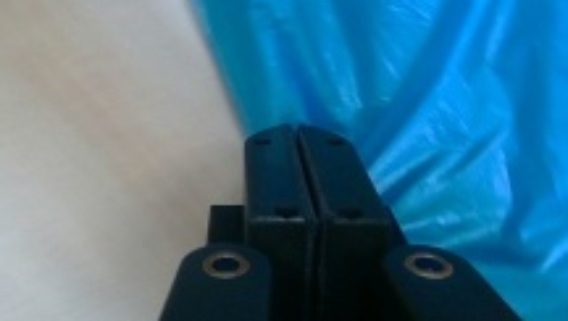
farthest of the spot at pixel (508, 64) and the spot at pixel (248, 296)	spot at pixel (508, 64)
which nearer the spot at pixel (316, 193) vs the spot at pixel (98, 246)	spot at pixel (316, 193)
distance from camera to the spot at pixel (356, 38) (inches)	5
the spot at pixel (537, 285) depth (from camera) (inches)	5
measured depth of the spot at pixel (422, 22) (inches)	5
